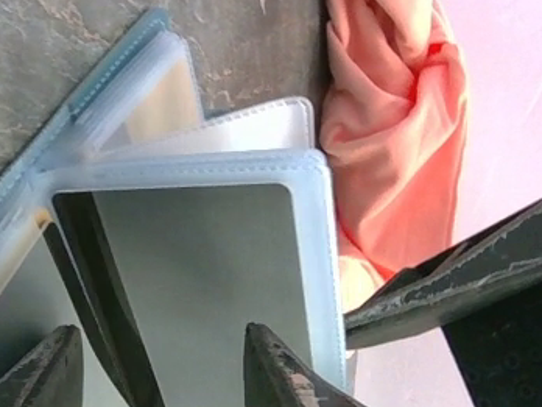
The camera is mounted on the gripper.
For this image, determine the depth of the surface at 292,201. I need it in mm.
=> 139mm
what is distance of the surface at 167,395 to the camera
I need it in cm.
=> 17.7cm
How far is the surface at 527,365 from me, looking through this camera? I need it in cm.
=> 20.2cm
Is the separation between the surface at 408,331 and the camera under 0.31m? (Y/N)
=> Y
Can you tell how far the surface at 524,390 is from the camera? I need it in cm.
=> 20.3cm
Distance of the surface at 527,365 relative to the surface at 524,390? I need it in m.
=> 0.008m
